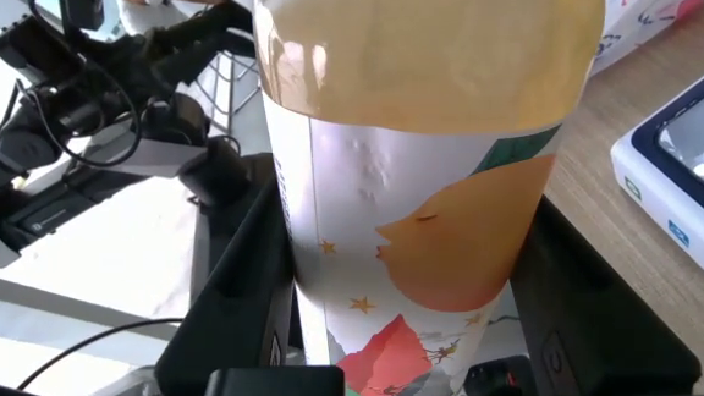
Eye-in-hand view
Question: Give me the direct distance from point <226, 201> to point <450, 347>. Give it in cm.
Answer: Straight line: 47.5 cm.

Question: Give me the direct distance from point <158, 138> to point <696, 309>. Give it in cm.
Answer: Straight line: 51.8 cm.

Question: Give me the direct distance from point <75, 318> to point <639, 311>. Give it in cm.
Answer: Straight line: 166.5 cm.

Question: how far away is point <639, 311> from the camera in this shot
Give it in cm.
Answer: I'd estimate 7.2 cm.

